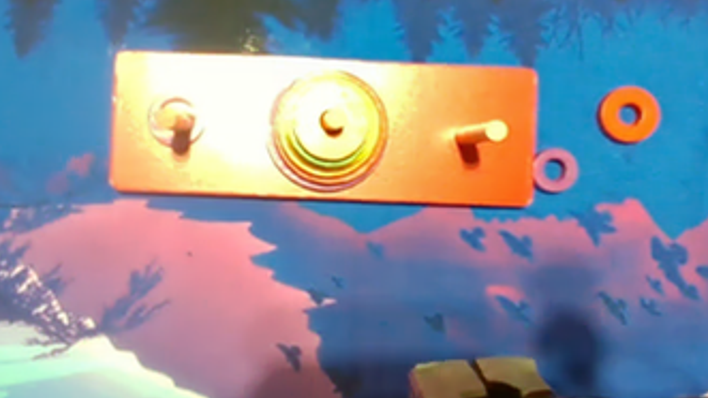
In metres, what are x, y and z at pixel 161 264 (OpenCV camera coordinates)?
(-0.082, 0.028, 0.411)

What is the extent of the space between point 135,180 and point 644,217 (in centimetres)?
22.0

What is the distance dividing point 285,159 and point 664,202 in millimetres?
169

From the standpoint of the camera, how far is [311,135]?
0.364 m

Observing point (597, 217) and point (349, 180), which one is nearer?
point (349, 180)

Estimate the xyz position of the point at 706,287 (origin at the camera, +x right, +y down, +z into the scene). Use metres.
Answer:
(0.153, 0.038, 0.433)

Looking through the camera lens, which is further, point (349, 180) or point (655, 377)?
point (655, 377)

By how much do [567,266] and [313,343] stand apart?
0.115 meters

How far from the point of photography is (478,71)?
0.414 metres

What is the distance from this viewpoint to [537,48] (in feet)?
1.393

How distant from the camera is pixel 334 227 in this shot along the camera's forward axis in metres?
0.418

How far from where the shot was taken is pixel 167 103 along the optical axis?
0.400 meters

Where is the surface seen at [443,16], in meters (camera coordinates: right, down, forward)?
(0.039, -0.080, 0.421)

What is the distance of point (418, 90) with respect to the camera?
1.350 ft

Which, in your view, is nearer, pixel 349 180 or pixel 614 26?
pixel 349 180

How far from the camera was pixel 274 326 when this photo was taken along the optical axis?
0.416 meters

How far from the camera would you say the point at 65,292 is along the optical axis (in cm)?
40.8

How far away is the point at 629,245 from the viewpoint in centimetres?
42.9

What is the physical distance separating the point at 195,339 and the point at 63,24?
0.146 metres

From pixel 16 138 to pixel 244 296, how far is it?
11.8 cm

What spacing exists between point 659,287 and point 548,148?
78 mm
